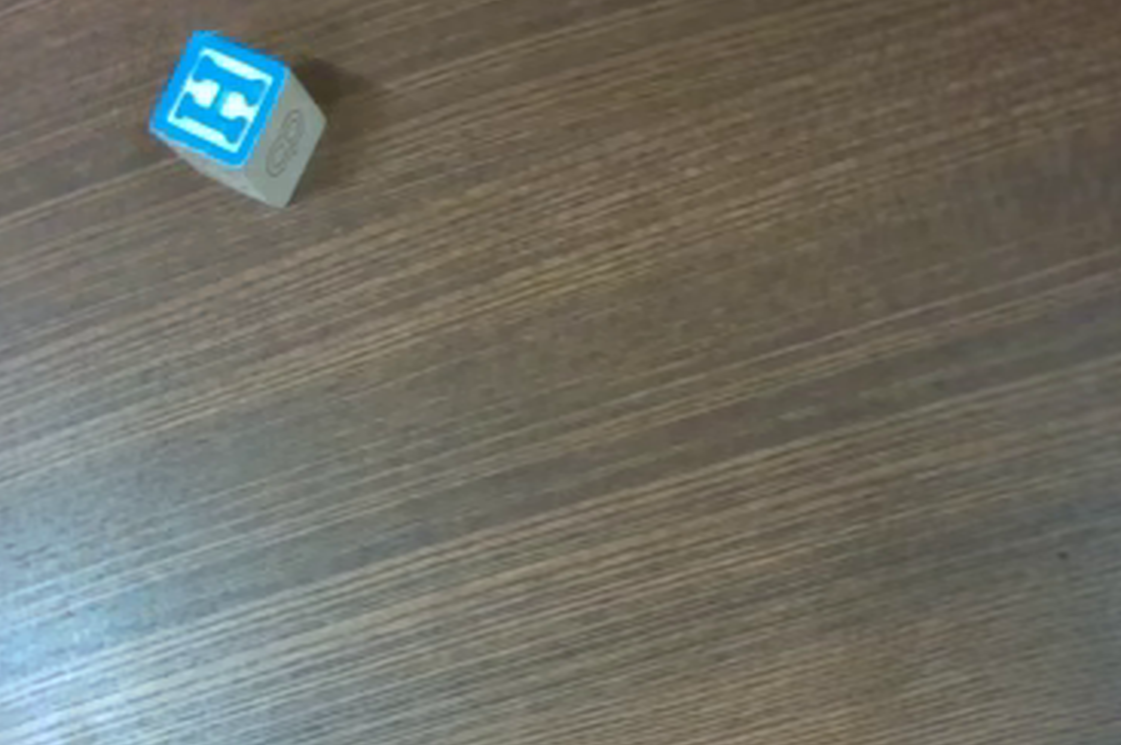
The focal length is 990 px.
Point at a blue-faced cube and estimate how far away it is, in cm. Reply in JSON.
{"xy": [236, 117], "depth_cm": 25.9}
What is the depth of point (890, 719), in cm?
25.3
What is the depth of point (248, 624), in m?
0.276
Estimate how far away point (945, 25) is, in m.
0.271
